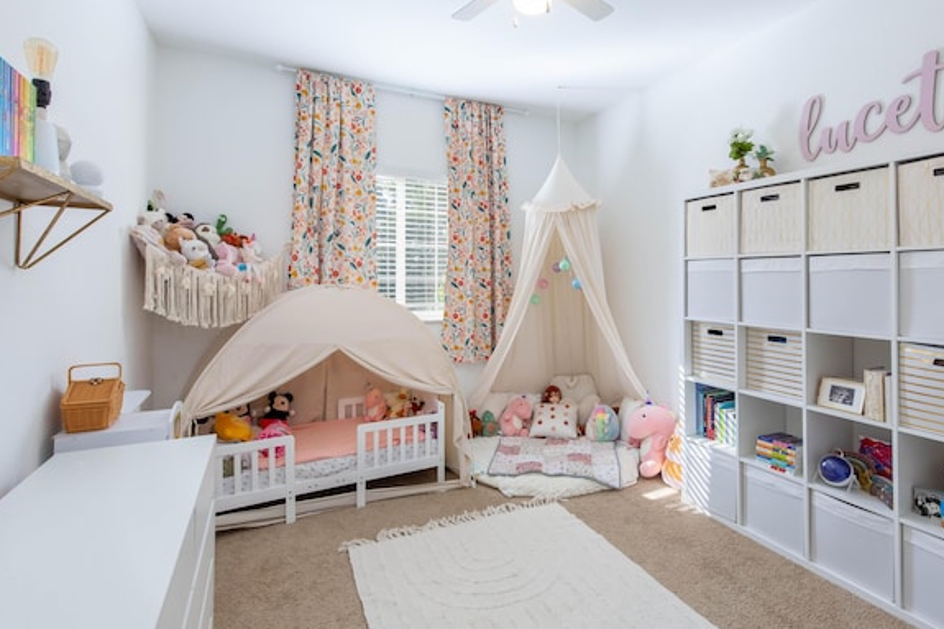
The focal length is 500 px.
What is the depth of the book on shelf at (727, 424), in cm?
293.6
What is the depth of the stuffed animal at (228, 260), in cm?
312.5
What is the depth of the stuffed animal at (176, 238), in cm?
294.5
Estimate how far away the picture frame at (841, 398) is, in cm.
233.8
